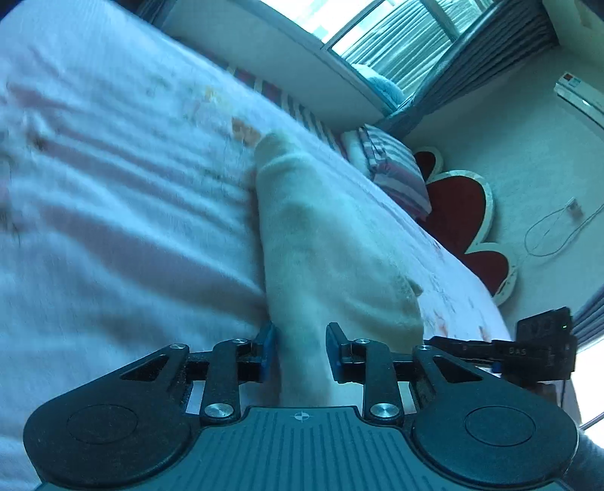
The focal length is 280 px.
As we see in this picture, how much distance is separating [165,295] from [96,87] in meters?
0.23

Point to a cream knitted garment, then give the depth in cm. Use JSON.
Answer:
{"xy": [321, 246], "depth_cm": 20.3}

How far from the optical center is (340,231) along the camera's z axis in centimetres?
21.2

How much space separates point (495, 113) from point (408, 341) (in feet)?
7.90

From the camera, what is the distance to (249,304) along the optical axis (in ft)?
0.65

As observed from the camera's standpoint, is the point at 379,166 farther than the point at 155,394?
Yes

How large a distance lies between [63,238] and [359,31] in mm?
3566

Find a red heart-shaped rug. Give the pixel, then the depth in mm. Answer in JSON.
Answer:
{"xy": [461, 212], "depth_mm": 1681}

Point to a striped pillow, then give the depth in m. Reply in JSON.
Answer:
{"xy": [393, 170], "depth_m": 1.530}

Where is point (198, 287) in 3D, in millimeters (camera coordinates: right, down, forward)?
(-66, 16, 176)

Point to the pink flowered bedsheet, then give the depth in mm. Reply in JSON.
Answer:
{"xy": [113, 227], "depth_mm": 150}

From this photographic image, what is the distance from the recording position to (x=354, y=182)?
525 mm

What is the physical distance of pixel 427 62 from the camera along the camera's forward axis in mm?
2359

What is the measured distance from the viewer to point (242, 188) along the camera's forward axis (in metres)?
0.27

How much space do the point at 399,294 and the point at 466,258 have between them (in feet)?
5.43

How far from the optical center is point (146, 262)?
157mm

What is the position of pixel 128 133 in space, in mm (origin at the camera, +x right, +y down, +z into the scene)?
(-147, -112, 193)

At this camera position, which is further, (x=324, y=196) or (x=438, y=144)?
(x=438, y=144)

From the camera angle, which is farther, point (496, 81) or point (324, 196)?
point (496, 81)

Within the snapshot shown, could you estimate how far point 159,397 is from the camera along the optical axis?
0.06 m

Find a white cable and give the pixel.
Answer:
[554,253]

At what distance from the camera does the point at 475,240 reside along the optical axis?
154.8cm
